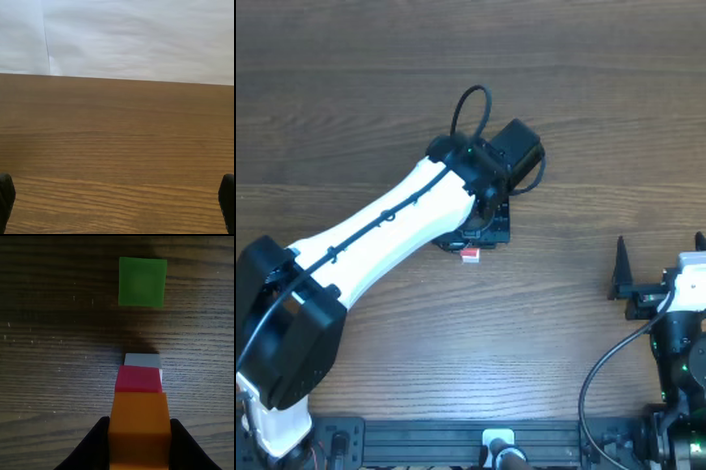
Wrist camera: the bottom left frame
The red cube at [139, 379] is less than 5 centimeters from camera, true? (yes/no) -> no
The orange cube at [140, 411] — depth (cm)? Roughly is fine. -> 9 centimeters
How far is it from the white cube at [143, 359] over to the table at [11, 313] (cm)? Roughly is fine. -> 10 centimeters
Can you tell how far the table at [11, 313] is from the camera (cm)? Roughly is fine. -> 16 centimeters
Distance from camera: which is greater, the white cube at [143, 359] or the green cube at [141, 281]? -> the white cube
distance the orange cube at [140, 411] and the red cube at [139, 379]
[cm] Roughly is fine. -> 3 centimeters
